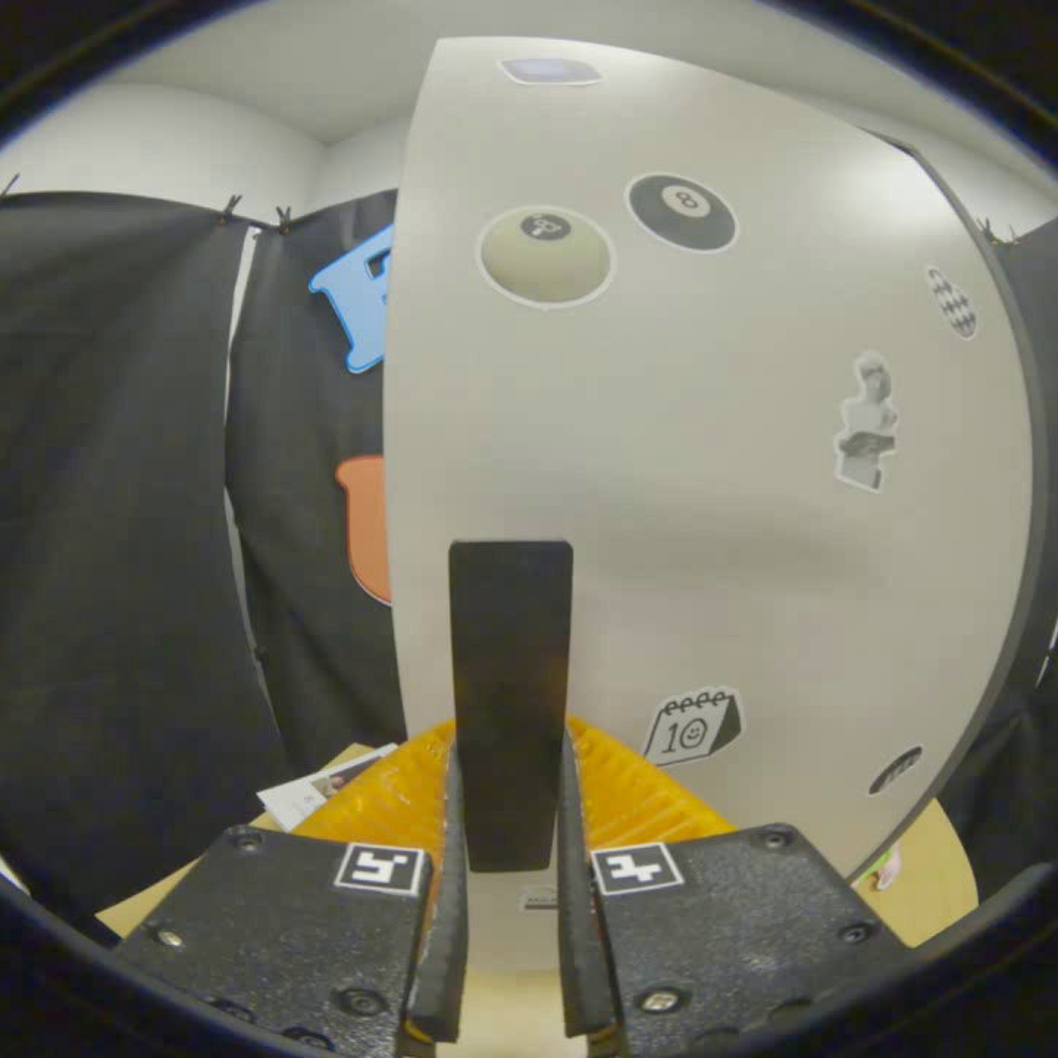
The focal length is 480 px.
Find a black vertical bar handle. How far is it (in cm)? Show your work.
Pixel: (509, 744)
Opposite edges: (454, 706), (565, 706)
Size in the image = 565 − 454 = 111 px
Physical size ≈ 3.0 cm
Distance = focal length × physical size ÷ size in the image = 480 × 3.0 ÷ 111 = 13.0 cm
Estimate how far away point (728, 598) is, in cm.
15.6
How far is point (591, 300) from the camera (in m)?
0.14
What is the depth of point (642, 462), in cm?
15.3
